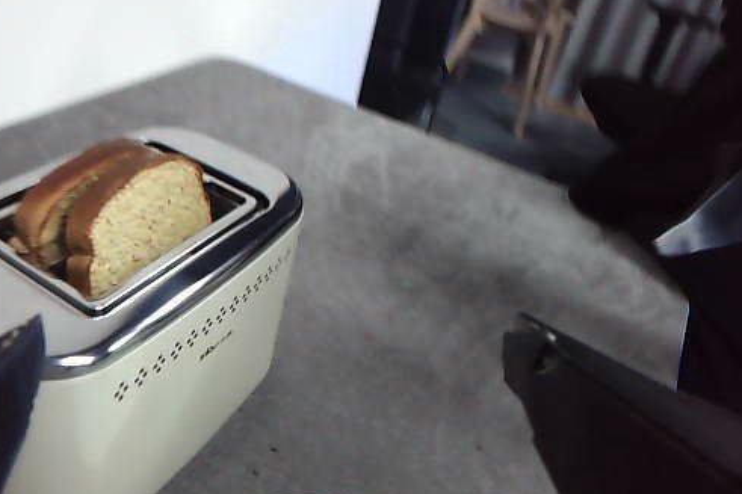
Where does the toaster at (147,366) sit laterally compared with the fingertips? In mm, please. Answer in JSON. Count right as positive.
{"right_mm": -70}
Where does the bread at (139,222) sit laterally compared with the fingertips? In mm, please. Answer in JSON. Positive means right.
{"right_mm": -80}
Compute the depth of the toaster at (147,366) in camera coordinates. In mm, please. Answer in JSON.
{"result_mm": 366}
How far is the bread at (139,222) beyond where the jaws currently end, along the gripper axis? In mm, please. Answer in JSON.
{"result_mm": 252}
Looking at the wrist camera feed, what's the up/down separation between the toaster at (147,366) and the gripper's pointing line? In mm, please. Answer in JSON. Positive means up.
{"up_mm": -140}
